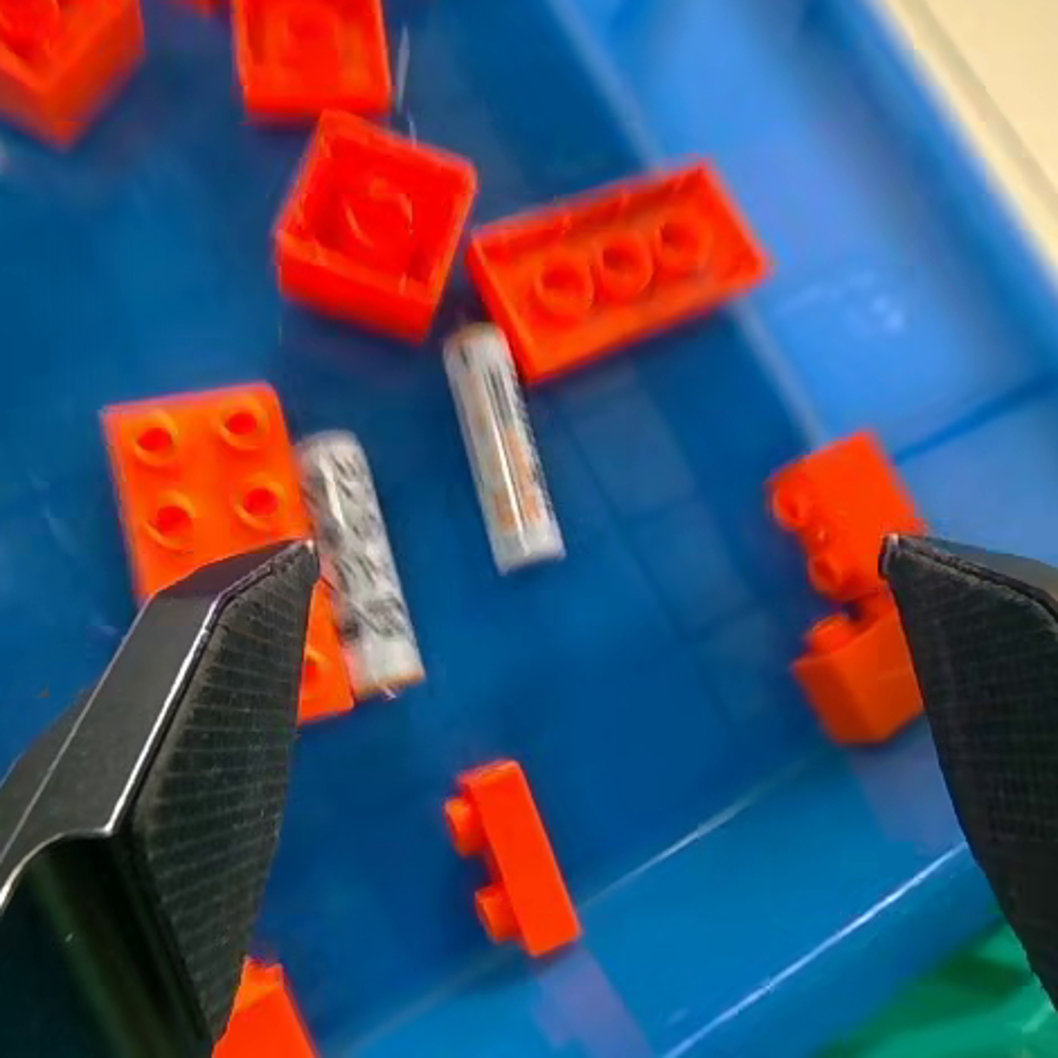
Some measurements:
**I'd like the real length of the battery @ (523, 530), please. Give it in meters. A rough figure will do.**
That's around 0.05 m.

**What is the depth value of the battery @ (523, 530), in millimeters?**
Its depth is about 163 mm.

